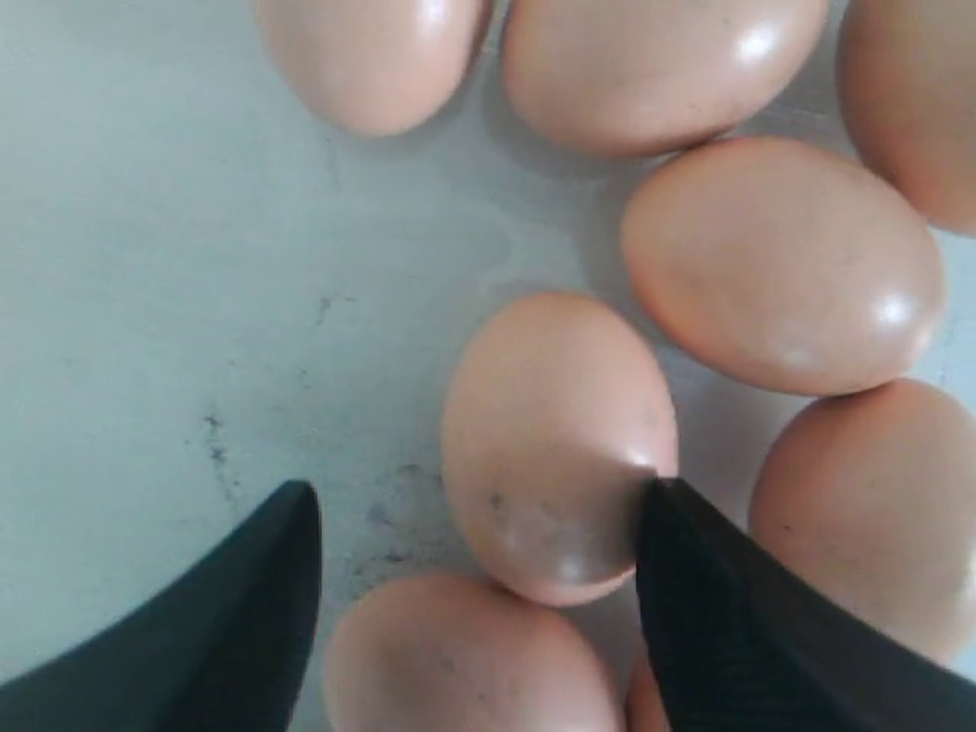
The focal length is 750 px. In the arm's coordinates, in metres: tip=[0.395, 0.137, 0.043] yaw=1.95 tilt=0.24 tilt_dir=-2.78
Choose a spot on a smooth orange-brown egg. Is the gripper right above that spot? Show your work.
Smooth orange-brown egg: at (607, 77)
Where the gripper would land: (481, 533)
Offset right in the picture ≈ 0.018 m
Offset up in the picture ≈ 0.073 m
Picture right, in the arm's axes = (cos(yaw), sin(yaw)) = (cos(1.95), sin(1.95)) = (-0.370, 0.929)
Picture up, in the arm's axes = (-sin(yaw), cos(yaw)) = (-0.929, -0.370)
Move = offset right × picture right + offset up × picture up = 0.018 × (-0.370, 0.929) + 0.073 × (-0.929, -0.370) = (-0.074, -0.010) m
New position = tip + move = (0.395, 0.137) + (-0.074, -0.010) = (0.321, 0.127) m
Length of the move = √((-0.074)² + (-0.010)²) = 0.075 m
Lined up (within 0.02 m)? 0.075 ≥ 0.02, so no
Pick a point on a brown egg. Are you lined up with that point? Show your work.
Brown egg: at (784, 266)
Where the gripper would land: (481, 533)
Offset right in the picture ≈ 0.049 m
Offset up in the picture ≈ 0.044 m
Picture right, in the arm's axes = (cos(yaw), sin(yaw)) = (cos(1.95), sin(1.95)) = (-0.370, 0.929)
Picture up, in the arm's axes = (-sin(yaw), cos(yaw)) = (-0.929, -0.370)
Move = offset right × picture right + offset up × picture up = 0.049 × (-0.370, 0.929) + 0.044 × (-0.929, -0.370) = (-0.059, 0.029) m
New position = tip + move = (0.395, 0.137) + (-0.059, 0.029) = (0.336, 0.166) m
Length of the move = √((-0.059)² + 0.029²) = 0.066 m
Lined up (within 0.02 m)? 0.066 ≥ 0.02, so no
